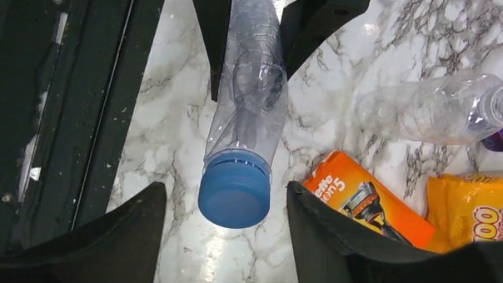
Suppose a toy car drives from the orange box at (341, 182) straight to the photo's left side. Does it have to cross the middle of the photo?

Yes.

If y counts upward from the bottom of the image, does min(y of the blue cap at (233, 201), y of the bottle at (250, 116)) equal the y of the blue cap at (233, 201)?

Yes.

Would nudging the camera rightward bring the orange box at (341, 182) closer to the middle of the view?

Yes.

